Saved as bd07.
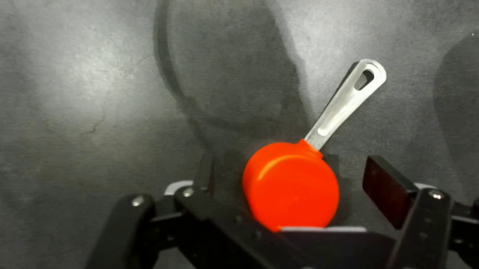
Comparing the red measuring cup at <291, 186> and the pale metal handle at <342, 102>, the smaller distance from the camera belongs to the red measuring cup.
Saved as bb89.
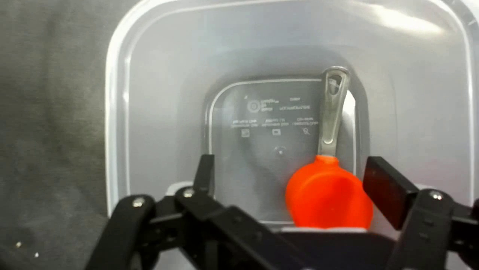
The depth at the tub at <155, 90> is 221 millimetres.
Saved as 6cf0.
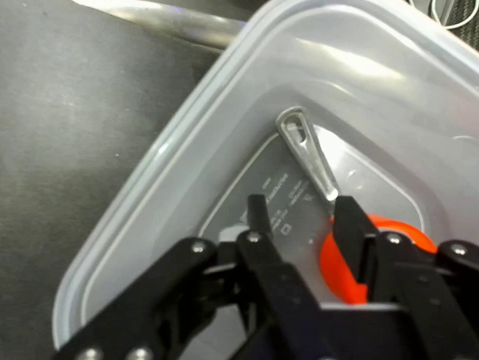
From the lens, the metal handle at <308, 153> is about 208 millimetres away.
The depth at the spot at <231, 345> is 218 millimetres.
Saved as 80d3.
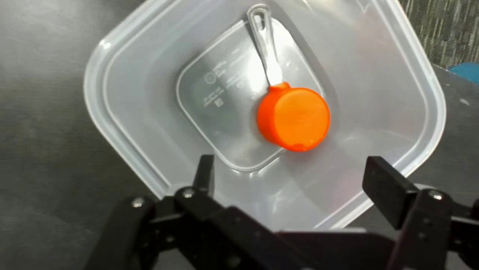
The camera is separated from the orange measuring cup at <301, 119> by 216 millimetres.
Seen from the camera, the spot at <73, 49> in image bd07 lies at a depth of 171 millimetres.
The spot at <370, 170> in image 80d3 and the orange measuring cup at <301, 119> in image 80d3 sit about 75 millimetres from each other.
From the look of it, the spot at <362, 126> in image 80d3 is 253 millimetres from the camera.
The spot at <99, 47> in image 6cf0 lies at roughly 211 millimetres from the camera.
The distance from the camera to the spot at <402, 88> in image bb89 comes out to 205 millimetres.
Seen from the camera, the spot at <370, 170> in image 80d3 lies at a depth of 153 millimetres.
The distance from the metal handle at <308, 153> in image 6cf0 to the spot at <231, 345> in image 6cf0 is 122 millimetres.
